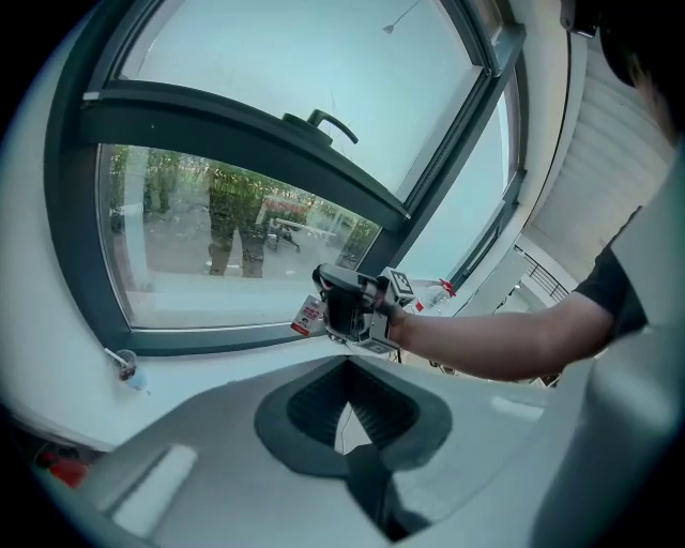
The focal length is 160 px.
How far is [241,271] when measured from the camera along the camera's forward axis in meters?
0.475

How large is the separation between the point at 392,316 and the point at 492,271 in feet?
9.839

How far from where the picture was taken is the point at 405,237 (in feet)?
1.913

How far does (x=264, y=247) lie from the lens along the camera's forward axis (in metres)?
0.474

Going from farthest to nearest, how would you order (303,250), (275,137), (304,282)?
(304,282) → (303,250) → (275,137)

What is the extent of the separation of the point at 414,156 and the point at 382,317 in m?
0.582

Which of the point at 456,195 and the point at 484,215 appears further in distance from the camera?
the point at 484,215

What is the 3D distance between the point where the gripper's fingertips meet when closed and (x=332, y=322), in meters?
0.174

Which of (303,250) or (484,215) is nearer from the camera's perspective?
(303,250)

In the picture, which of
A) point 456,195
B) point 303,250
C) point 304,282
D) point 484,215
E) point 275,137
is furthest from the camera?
point 484,215

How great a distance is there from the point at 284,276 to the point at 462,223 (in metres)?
1.328

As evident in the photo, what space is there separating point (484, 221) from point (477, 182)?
34.83 inches

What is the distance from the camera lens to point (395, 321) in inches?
10.61

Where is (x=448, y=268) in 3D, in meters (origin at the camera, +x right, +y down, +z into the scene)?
(1.188, -0.056, 1.647)

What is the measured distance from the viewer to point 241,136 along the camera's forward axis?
0.204 meters

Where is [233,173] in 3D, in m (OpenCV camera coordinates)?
(-0.265, -0.238, 0.304)

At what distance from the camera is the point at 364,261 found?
0.712 metres

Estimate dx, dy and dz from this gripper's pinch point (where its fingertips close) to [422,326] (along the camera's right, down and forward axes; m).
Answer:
(0.124, 0.039, 0.142)

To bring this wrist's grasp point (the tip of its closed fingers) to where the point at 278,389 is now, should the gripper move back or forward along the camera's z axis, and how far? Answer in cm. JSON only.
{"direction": "back", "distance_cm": 4.8}

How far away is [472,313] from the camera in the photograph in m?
2.229

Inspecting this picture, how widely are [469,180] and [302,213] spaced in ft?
3.338

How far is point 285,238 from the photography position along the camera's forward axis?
49.2 cm

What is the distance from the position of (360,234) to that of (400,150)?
0.349 m

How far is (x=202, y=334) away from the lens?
1.506 feet

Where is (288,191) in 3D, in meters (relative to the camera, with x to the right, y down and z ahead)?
(-0.155, -0.227, 0.403)

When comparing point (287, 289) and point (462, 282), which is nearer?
point (287, 289)

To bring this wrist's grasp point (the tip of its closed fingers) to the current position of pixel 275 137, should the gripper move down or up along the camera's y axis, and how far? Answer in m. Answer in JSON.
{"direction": "up", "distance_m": 0.300}
